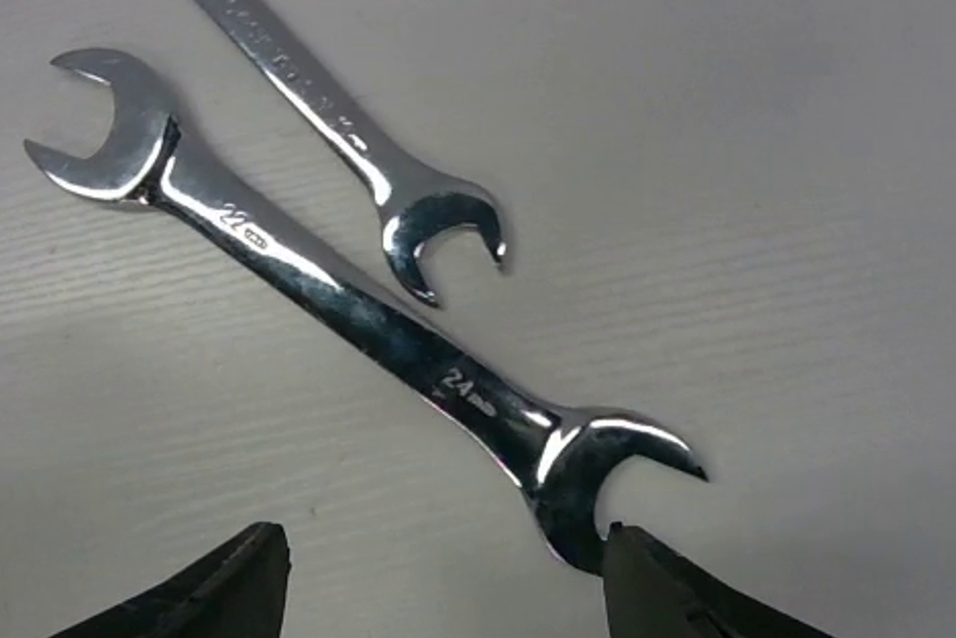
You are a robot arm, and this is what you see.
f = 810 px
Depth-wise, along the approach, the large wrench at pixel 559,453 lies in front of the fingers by 2 inches.
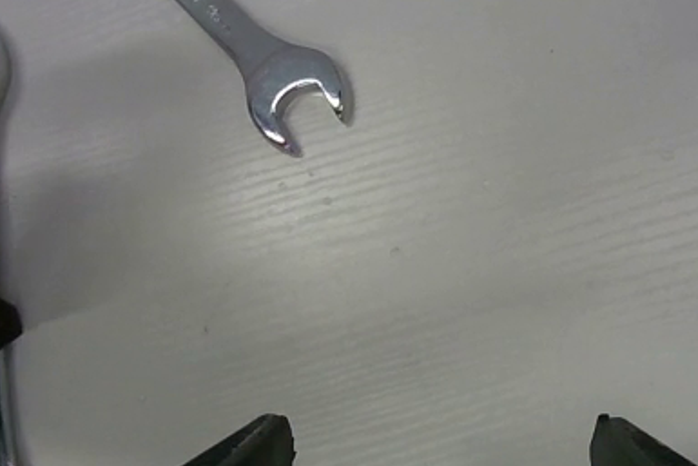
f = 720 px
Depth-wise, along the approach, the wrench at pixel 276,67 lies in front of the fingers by 6 inches.
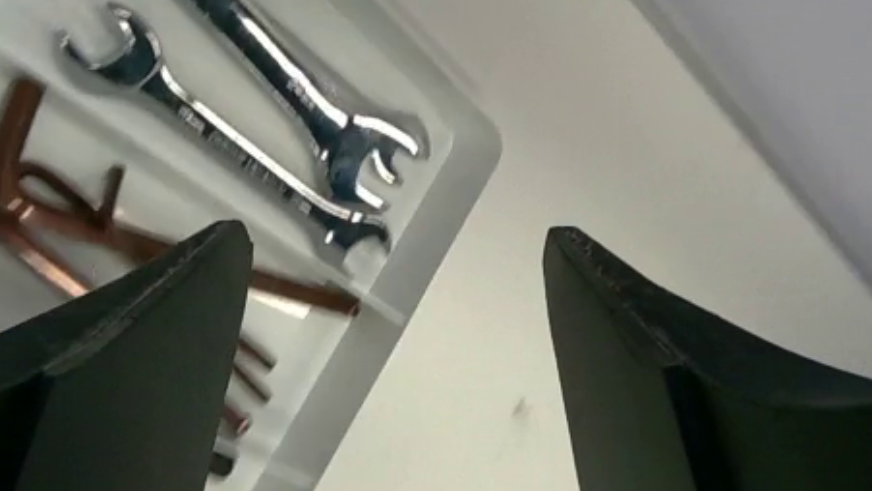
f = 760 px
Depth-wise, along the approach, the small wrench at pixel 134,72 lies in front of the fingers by 5 inches.
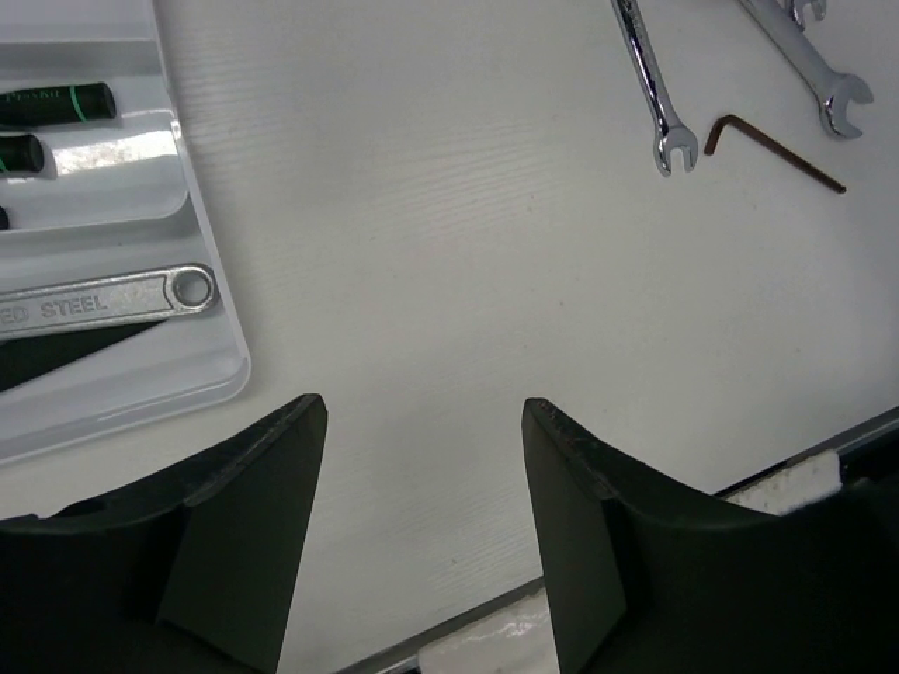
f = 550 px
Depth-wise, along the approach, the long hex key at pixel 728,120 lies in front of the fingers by 12 inches.
